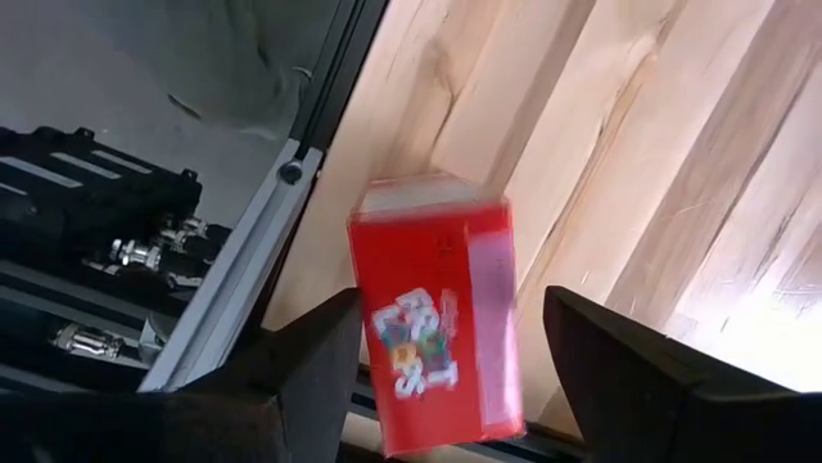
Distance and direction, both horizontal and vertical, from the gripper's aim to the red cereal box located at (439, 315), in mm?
Left by 5mm, down by 4mm

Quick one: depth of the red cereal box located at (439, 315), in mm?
110mm

